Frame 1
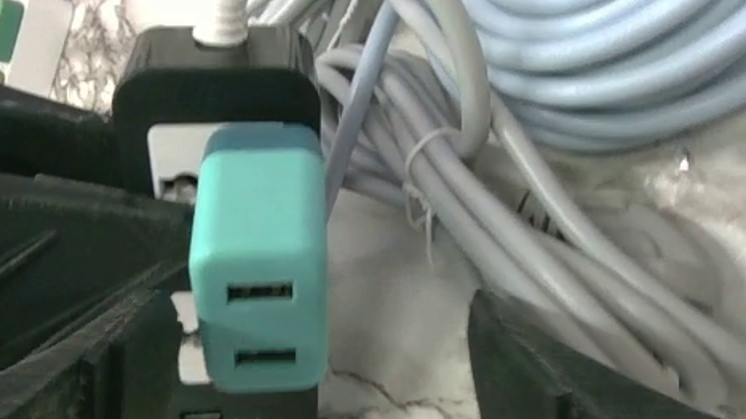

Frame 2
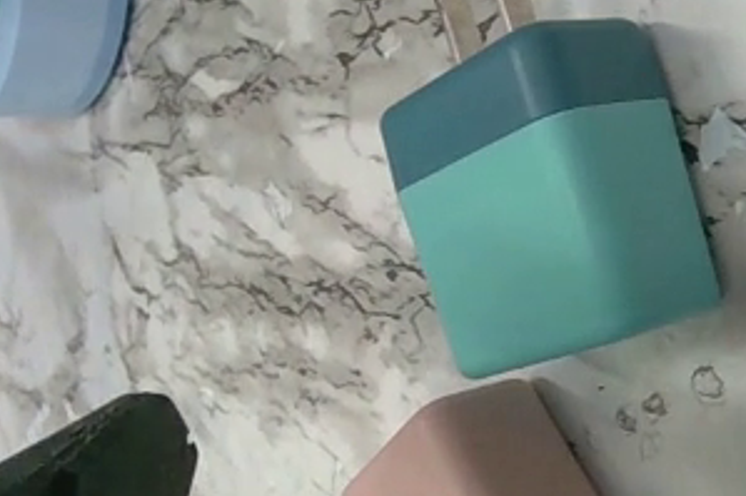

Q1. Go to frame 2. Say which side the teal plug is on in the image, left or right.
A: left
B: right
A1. B

